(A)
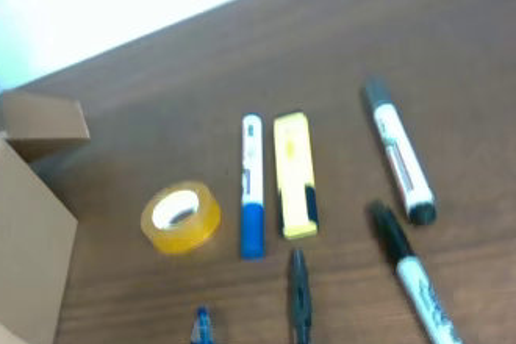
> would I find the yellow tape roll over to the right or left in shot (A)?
Left
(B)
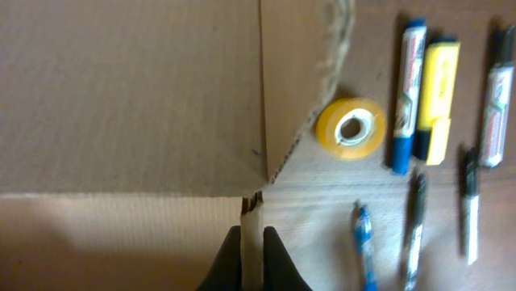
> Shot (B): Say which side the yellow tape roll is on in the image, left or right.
Right
